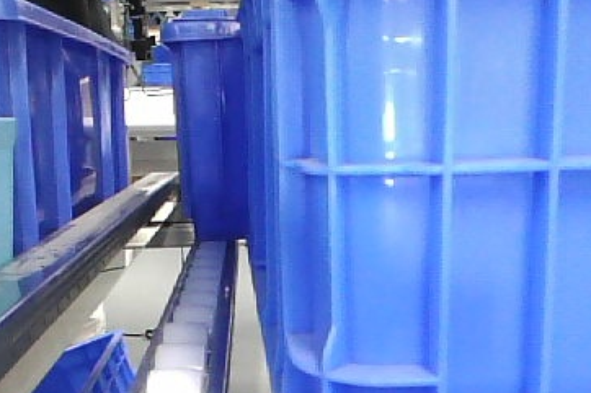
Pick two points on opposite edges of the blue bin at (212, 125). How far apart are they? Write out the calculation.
Actual size: about 18.2 cm
Endpoints: (200, 17), (226, 238)
Size in pixels = sqrt((226 - 200)^2 + (238 - 17)^2) = 223 px
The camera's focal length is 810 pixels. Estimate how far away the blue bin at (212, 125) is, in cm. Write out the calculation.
Distance from the camera = focal length * actual size / size in pixels = 810 * 18.2 / 223 = 66.1 cm
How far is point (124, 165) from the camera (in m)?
0.852
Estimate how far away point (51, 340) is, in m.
0.458
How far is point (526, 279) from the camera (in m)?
0.229
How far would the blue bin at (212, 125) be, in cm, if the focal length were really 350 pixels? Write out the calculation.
Distance from the camera = focal length * actual size / size in pixels = 350 * 18.2 / 223 = 28.6 cm
